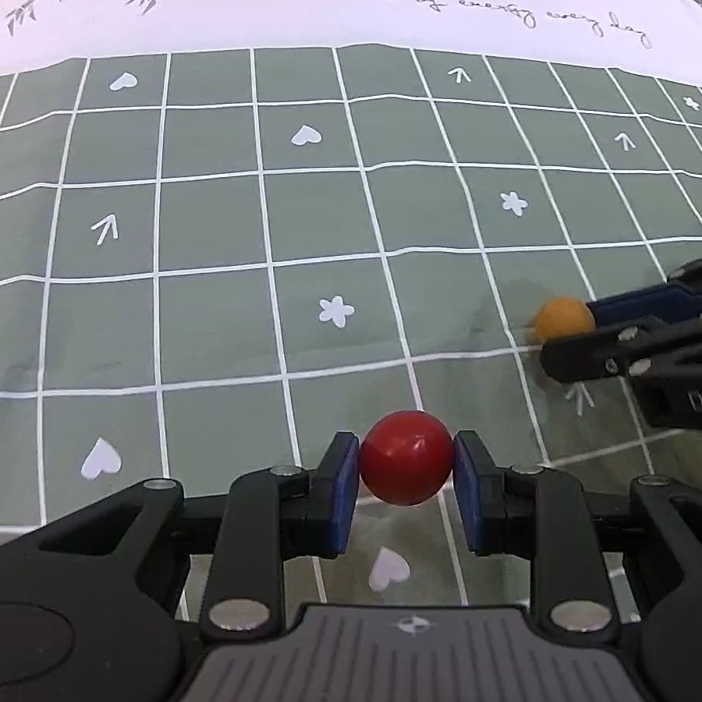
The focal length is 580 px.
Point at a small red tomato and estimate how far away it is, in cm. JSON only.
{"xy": [407, 449], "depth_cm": 14.3}
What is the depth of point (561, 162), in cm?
30.4
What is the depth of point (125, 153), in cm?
24.3
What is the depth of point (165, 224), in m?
0.23
